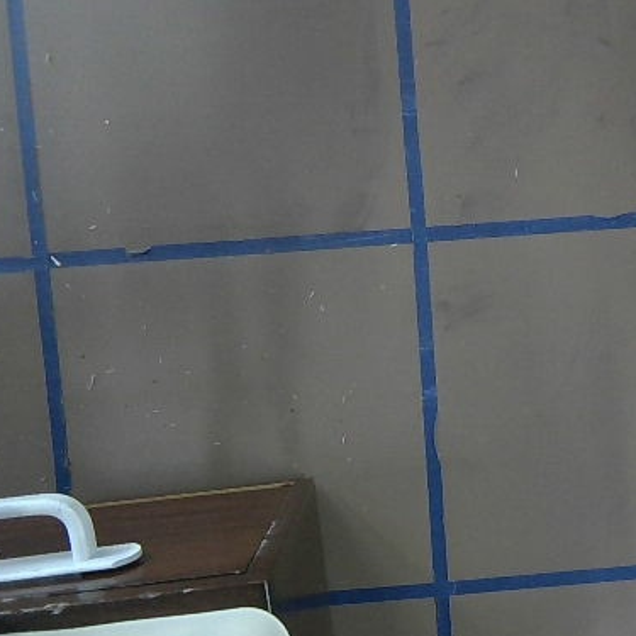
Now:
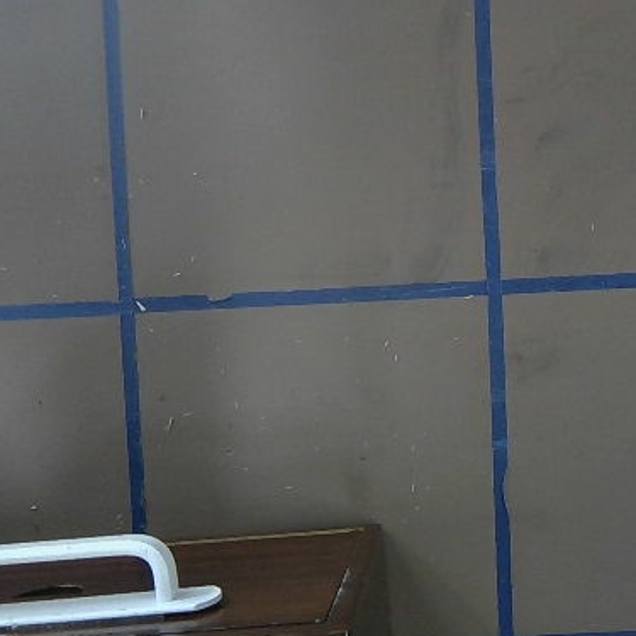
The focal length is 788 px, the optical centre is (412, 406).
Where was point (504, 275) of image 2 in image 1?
[429, 222]
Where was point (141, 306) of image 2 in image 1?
[56, 261]
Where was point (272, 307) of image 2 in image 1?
[193, 260]
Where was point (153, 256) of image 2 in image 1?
[66, 209]
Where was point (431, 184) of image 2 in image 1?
[352, 130]
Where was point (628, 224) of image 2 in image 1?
[550, 169]
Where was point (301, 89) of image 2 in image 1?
[214, 32]
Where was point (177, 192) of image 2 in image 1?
[88, 141]
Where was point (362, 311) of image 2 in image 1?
[286, 261]
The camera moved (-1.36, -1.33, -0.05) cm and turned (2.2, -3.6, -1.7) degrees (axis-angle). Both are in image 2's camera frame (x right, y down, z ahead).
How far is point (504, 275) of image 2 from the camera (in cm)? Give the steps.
In image 1: (429, 222)
Lens distortion: small
Corrected for the turn = (429, 222) rotated by (-2.2, 3.6, 1.7) degrees = (483, 254)
Parallax in x = 483 - 504 = -21 px
Pixels from centre = 483 - 412 = 71 px
Depth = (focal length * move right - pixels from centre * move ahead) / parallax = (788 * (-1.36) - 71 * (-0.05)) / (-21) = (-1071.68 - (-3.55)) / (-21) = -1068.13 / (-21) = 50.9 cm
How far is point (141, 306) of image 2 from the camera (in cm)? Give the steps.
In image 1: (56, 261)
Lens distortion: small
Corrected for the turn = (56, 261) rotated by (-2.2, 3.6, 1.7) degrees = (120, 286)
Parallax in x = 120 - 141 = -21 px
Pixels from centre = 120 - 412 = -292 px
Depth = (focal length * move right - pixels from centre * move ahead) / parallax = (788 * (-1.36) - (-292) * (-0.05)) / (-21) = (-1071.68 - 14.6) / (-21) = -1086.28 / (-21) = 51.7 cm
